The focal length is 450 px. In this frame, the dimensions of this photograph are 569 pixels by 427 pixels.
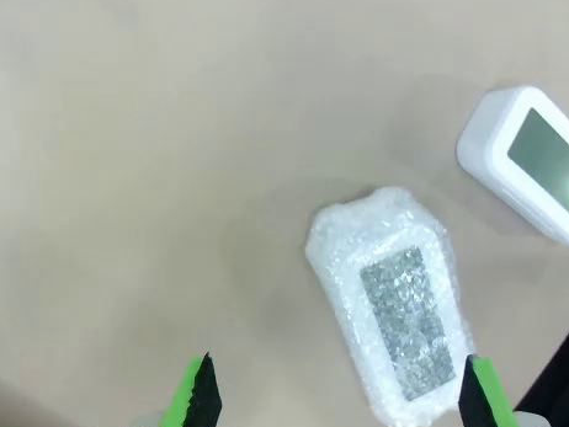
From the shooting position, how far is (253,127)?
286 mm

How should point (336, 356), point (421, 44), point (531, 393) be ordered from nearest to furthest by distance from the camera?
point (421, 44), point (336, 356), point (531, 393)

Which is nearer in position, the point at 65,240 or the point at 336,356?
the point at 65,240

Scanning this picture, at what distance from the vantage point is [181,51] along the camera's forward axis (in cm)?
27.1

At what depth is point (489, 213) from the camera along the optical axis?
32.1 cm

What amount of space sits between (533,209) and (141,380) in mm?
310

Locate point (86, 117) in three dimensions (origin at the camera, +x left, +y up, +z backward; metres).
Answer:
(0.129, 0.063, -0.269)

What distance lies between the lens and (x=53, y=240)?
0.278 meters

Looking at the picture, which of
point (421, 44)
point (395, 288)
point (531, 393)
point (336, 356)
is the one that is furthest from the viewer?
point (531, 393)

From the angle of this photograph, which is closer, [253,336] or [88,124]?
[88,124]

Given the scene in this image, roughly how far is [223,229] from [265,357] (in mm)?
99

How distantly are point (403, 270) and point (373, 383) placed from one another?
3.20 inches

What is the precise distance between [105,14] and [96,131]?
0.078m

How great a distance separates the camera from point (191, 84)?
0.903 ft

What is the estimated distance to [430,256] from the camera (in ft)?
0.864

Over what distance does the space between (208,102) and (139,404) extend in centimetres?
22.4

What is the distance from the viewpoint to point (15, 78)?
256 mm

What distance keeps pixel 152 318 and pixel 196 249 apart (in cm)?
5.9

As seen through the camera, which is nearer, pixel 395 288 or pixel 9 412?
pixel 395 288

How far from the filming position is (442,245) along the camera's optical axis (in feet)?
0.874

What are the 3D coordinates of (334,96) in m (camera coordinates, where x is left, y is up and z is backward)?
(-0.032, 0.078, -0.290)

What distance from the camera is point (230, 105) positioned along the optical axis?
0.923 feet

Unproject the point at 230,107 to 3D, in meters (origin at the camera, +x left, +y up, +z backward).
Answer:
(0.035, 0.068, -0.281)
